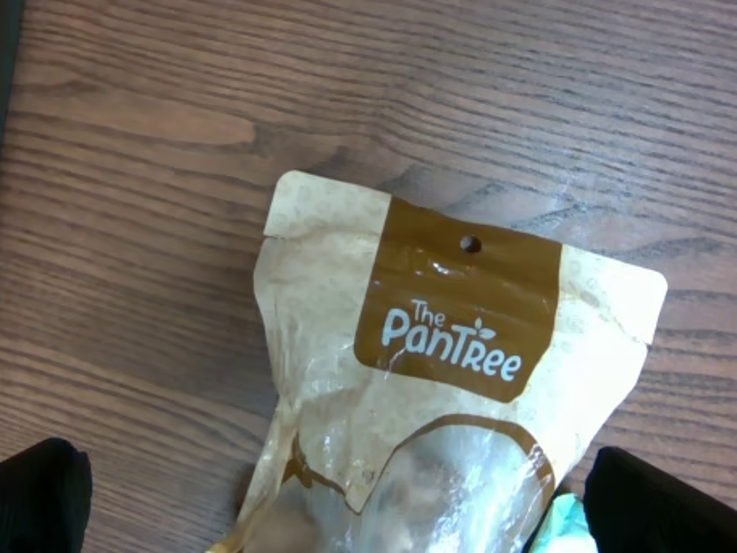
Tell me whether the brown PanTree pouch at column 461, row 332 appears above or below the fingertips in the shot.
above

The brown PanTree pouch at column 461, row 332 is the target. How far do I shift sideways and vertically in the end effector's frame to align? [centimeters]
4.5 cm right / 2.2 cm down

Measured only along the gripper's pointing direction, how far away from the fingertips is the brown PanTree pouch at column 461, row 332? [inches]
about 3.4 in

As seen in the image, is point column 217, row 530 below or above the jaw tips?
below

